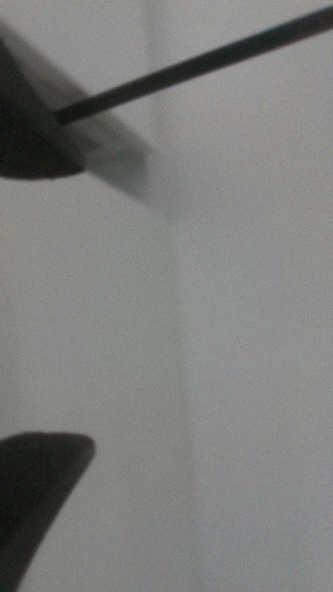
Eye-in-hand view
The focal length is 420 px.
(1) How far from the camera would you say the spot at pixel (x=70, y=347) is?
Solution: around 419mm
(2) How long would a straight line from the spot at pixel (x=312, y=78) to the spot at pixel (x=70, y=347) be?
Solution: around 500mm
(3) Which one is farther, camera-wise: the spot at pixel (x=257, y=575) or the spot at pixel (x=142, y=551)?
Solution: the spot at pixel (x=257, y=575)
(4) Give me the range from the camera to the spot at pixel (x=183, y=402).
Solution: around 649mm
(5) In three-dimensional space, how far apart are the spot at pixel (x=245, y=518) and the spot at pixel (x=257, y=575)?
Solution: around 75mm
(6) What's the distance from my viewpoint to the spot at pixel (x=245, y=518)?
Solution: around 599mm
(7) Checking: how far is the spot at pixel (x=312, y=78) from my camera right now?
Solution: around 591mm
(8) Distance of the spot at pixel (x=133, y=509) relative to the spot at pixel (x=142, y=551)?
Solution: around 53mm
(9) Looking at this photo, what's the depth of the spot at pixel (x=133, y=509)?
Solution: around 483mm
